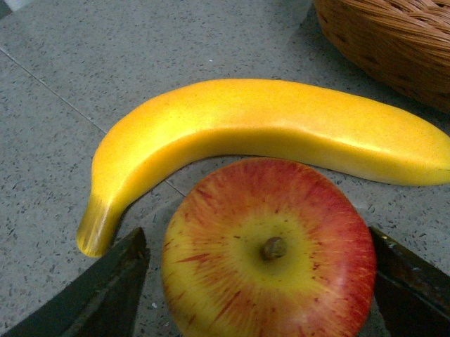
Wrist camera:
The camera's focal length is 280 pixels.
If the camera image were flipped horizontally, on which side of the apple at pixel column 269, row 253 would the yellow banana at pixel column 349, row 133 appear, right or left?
left
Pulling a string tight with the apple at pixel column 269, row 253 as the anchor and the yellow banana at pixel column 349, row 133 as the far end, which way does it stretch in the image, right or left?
right
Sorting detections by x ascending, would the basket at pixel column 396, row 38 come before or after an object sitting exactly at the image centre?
after
